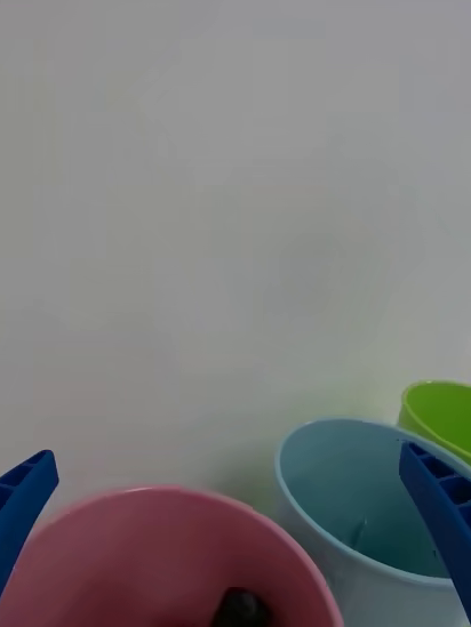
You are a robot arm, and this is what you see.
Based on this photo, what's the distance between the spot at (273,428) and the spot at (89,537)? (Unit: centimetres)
Looks like 22.1 centimetres.
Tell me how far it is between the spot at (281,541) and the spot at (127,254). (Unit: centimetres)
They're about 20.6 centimetres apart.
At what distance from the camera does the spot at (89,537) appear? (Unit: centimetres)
That's 25.2 centimetres.
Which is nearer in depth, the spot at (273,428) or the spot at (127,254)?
The spot at (127,254), I think.
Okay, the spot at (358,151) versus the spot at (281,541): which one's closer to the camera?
That's the spot at (281,541).
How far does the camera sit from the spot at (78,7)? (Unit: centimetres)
That's 25.9 centimetres.
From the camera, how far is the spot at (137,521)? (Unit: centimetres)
It's about 26.6 centimetres away.
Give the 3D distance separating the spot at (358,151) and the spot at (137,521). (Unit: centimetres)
approx 33.6 centimetres
